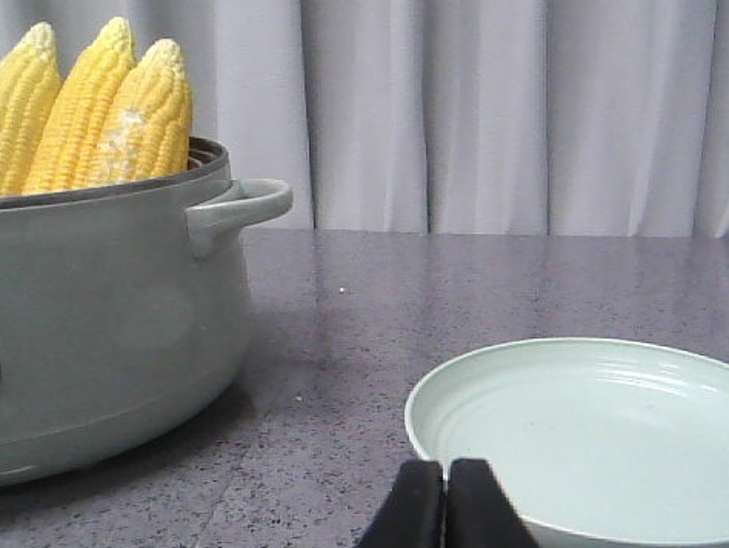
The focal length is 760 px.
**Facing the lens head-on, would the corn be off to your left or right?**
right

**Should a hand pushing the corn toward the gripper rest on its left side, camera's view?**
yes

